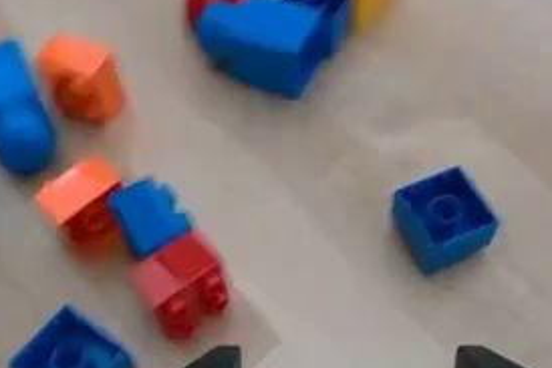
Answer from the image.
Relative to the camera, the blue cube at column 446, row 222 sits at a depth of 26.1 centimeters.
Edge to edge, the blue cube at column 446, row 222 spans 3.6 centimeters.
